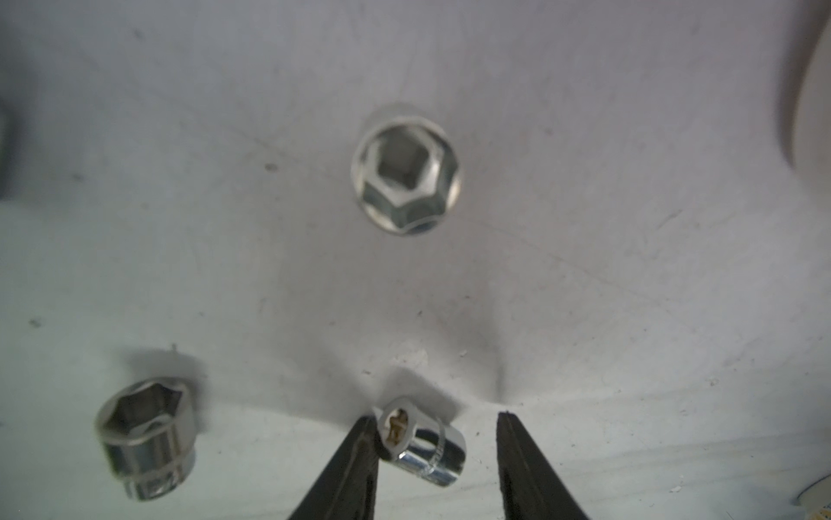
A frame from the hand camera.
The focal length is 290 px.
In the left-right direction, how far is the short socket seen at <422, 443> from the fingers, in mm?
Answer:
Left: 1 mm
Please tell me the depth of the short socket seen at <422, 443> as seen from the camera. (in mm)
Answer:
About 86 mm
